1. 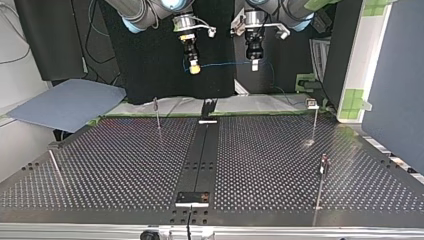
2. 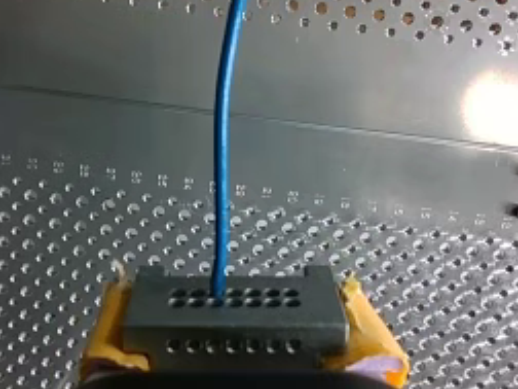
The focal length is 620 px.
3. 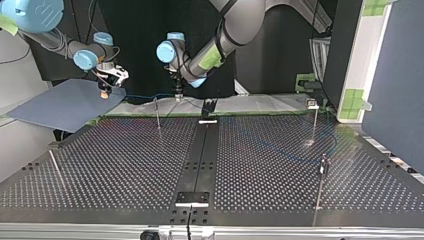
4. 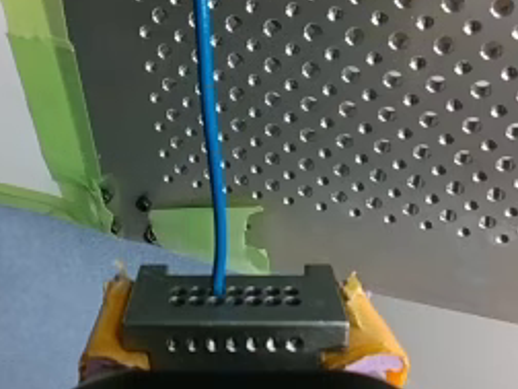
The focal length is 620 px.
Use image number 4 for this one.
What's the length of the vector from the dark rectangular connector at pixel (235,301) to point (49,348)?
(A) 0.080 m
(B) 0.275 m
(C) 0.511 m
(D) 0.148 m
(C)
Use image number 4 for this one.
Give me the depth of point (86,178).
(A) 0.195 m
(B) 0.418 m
(B)
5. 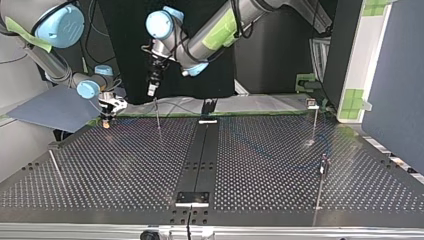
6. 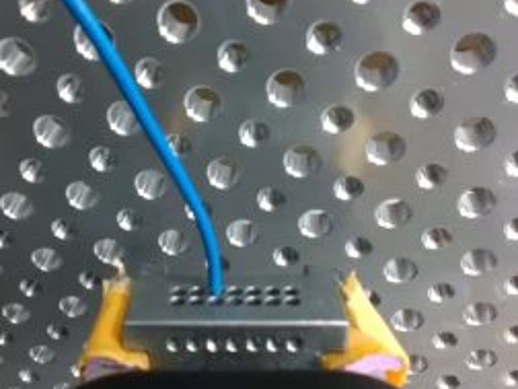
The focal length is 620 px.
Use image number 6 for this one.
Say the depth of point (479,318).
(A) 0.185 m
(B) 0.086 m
(A)
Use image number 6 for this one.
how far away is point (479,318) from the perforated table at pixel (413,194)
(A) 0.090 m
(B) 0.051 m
(B)
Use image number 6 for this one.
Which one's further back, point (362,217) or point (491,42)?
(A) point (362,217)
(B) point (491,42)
(A)
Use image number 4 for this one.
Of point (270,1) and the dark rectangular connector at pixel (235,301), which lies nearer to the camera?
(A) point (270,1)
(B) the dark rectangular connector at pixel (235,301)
(B)
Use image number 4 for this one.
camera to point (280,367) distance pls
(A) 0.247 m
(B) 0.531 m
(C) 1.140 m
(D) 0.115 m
(D)
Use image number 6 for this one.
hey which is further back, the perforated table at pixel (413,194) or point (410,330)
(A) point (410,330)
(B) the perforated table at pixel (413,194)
(A)
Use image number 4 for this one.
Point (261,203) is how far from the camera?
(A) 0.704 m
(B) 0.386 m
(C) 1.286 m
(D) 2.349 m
(B)
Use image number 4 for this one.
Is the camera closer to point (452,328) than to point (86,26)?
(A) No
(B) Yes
(A)
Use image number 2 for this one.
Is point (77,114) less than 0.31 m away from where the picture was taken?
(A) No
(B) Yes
(A)
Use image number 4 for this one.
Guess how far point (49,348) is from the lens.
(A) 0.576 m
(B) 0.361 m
(A)
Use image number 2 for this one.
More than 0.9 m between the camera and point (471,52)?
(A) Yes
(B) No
(B)
